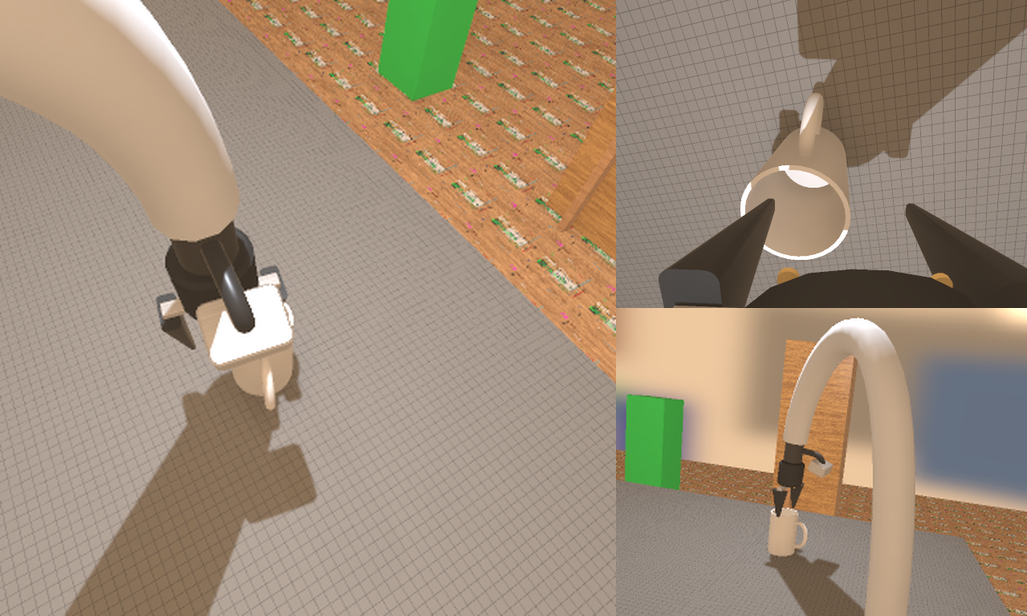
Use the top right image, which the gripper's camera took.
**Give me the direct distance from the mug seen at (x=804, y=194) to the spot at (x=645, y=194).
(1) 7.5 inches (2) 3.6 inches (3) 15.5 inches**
(1) 7.5 inches

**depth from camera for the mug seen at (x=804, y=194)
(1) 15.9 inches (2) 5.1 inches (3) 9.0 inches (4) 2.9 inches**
(3) 9.0 inches

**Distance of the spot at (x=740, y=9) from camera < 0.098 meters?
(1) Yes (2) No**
(2) No

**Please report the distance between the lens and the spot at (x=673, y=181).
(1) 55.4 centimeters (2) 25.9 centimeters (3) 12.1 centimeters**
(2) 25.9 centimeters

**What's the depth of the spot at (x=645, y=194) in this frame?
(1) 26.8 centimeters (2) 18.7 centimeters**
(1) 26.8 centimeters

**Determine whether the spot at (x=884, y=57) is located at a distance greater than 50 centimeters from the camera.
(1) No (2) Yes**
(1) No

